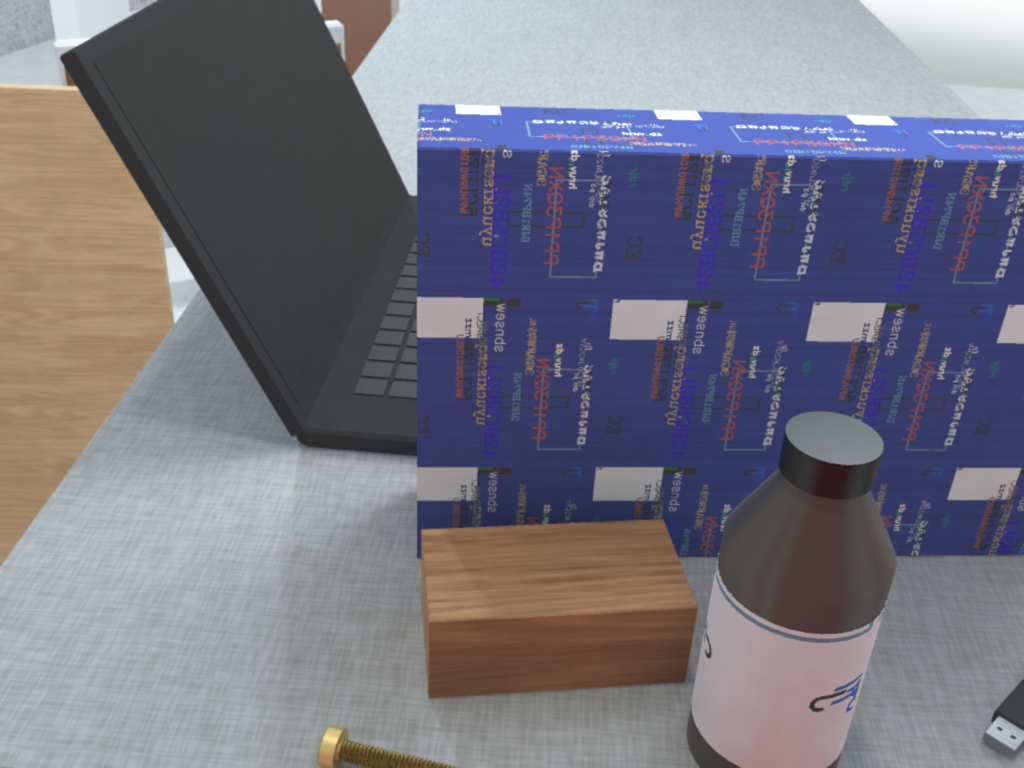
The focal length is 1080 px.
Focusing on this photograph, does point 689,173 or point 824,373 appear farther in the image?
point 824,373

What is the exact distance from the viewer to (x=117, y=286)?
4.202 feet

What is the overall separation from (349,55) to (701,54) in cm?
137.5

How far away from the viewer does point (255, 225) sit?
575mm

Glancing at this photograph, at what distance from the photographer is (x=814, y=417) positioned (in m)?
0.347

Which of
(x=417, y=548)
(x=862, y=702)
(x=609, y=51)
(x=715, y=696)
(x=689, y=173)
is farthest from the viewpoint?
(x=609, y=51)

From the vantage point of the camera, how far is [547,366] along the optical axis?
1.450 ft

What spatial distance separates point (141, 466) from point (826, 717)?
349 millimetres

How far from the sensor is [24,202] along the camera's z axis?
1.224m

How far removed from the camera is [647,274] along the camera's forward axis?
423 millimetres

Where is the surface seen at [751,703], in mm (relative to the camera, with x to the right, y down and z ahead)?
(81, 108, 364)

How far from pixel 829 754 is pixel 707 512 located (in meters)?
0.132

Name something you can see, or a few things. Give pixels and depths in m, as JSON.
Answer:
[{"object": "block", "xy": [553, 607], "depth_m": 0.408}]

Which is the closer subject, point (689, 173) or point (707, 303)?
point (689, 173)

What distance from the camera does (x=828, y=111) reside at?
1.136 meters

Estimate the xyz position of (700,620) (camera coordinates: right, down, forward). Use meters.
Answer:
(0.081, 0.102, 0.464)

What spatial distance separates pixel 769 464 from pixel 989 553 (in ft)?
0.413

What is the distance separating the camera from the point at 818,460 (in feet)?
1.071
